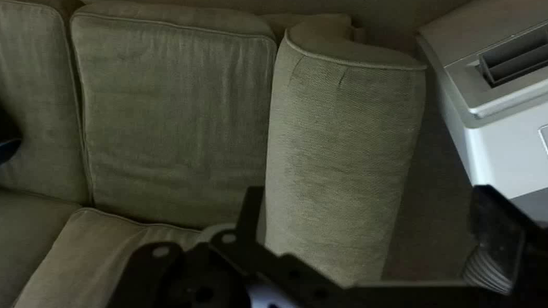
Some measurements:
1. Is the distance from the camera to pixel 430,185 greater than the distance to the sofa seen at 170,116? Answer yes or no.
yes
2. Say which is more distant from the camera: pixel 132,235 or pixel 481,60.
pixel 132,235
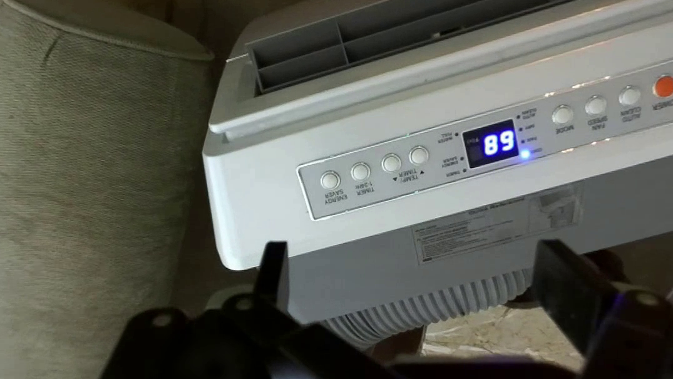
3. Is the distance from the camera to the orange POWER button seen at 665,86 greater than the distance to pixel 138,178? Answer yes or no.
no
